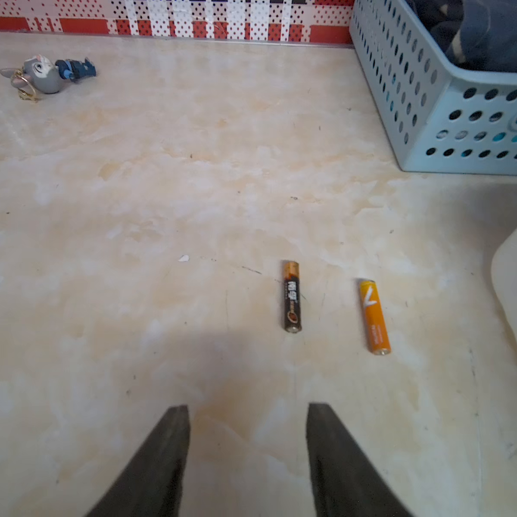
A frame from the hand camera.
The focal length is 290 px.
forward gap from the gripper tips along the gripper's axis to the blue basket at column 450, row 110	16.4 centimeters
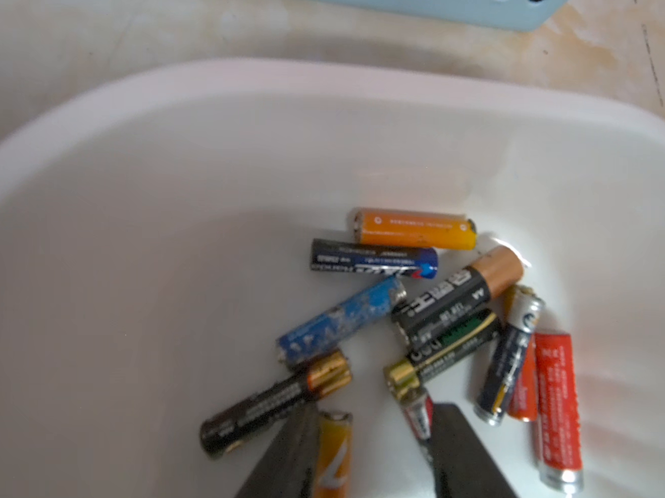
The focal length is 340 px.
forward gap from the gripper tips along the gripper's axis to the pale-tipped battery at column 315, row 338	1.9 centimeters
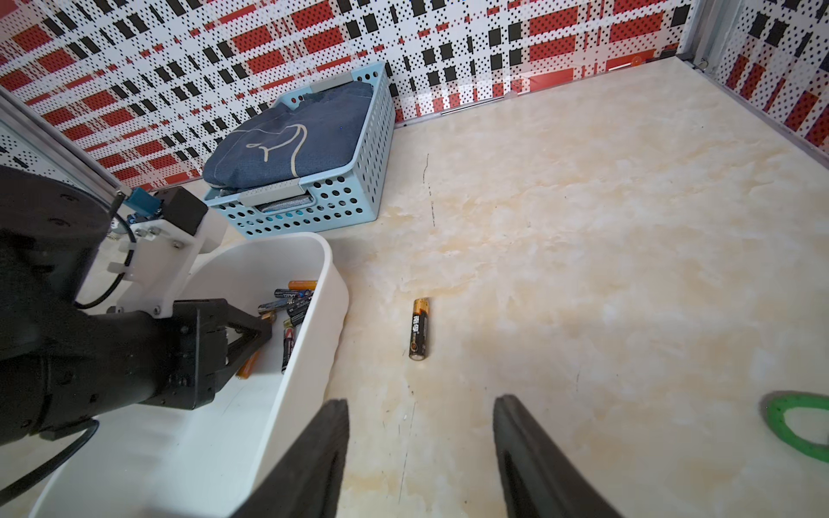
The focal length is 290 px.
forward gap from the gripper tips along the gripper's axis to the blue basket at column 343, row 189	26.7 centimeters
